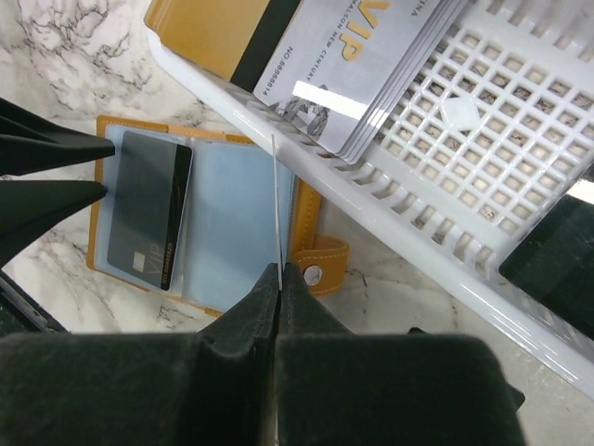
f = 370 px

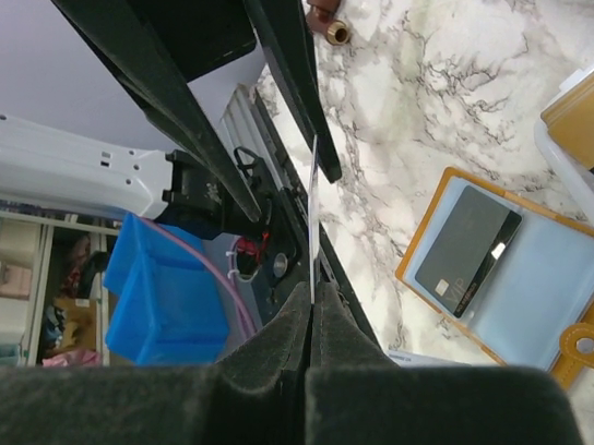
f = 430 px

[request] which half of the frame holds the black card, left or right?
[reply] right
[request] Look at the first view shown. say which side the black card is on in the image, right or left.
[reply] left
